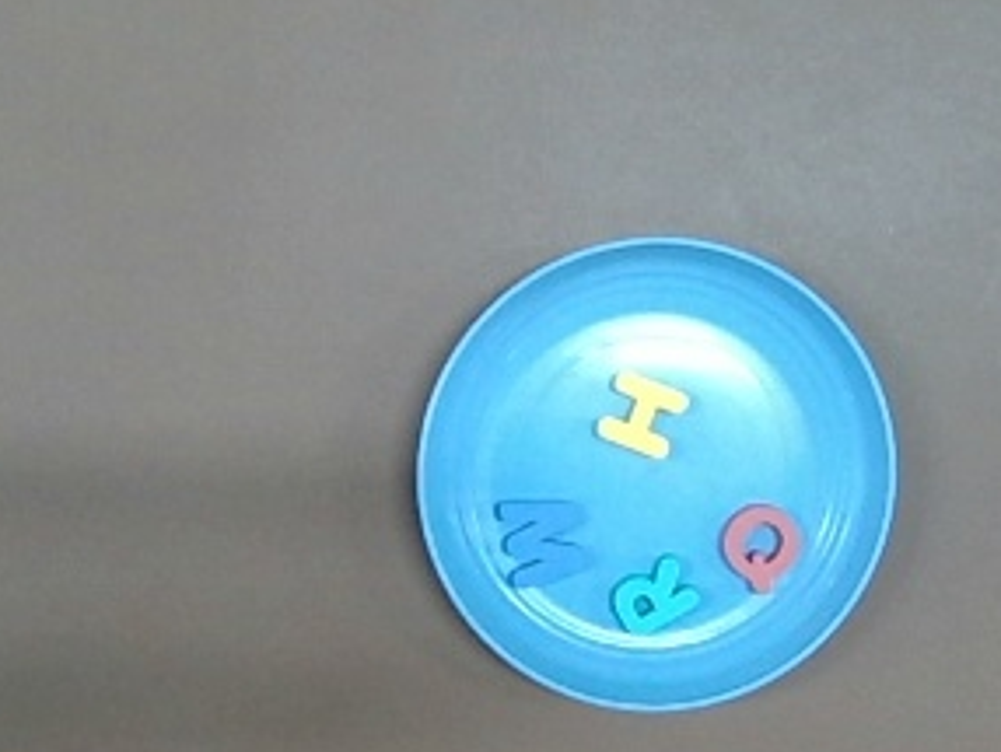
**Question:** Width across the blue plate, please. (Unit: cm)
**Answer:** Somewhere near 19.7 cm.

